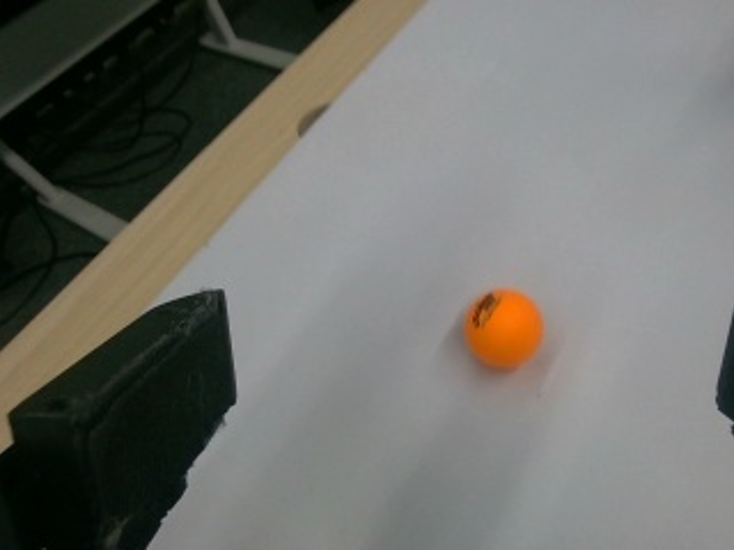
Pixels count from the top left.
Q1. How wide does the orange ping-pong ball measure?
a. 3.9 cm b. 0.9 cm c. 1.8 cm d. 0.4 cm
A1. a. 3.9 cm

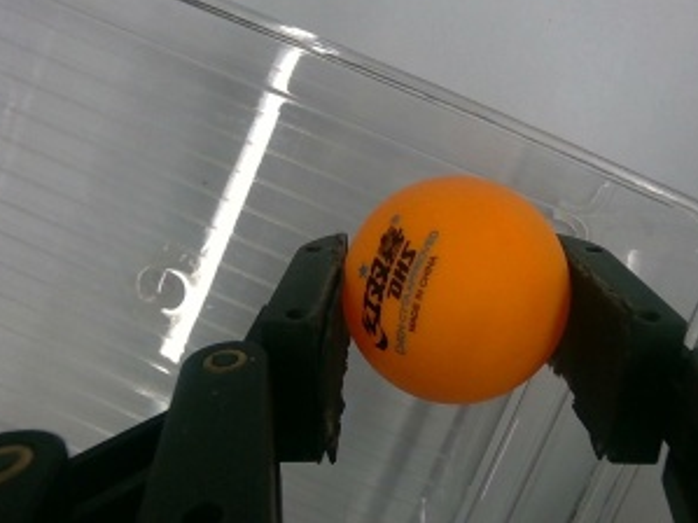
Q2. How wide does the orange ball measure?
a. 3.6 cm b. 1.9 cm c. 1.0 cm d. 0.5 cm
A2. a. 3.6 cm

